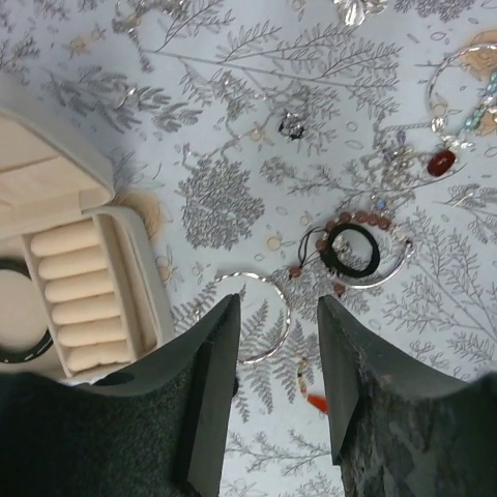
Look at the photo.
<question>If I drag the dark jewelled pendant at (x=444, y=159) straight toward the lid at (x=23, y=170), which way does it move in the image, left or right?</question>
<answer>left</answer>
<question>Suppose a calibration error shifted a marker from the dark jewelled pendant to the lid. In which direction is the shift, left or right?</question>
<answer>left</answer>
